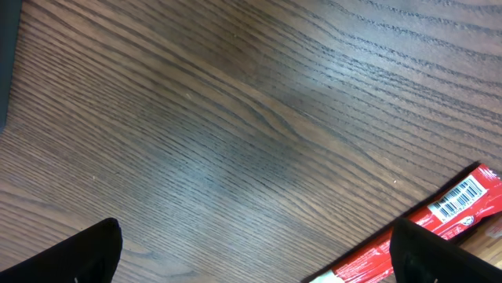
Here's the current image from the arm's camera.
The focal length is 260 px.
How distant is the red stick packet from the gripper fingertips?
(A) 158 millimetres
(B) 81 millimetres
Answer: (A) 158 millimetres
